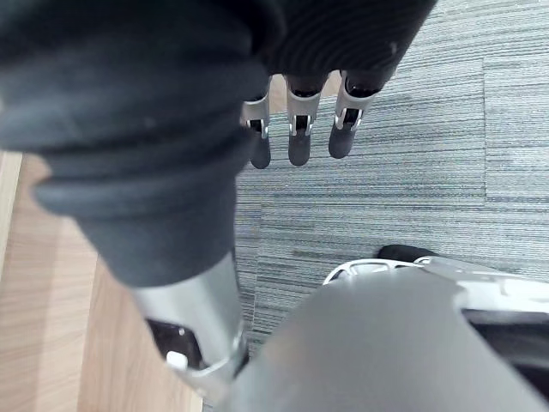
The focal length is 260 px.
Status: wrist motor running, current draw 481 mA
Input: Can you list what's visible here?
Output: Robotic fingers, grey carpet, a light wood surface, and silver, white and black robot parts
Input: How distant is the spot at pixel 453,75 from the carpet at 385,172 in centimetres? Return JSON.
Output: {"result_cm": 24.6}
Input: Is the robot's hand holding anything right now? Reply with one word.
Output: Nothing
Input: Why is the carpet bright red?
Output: It isn't red; it's grey.
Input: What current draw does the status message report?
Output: 481 mA
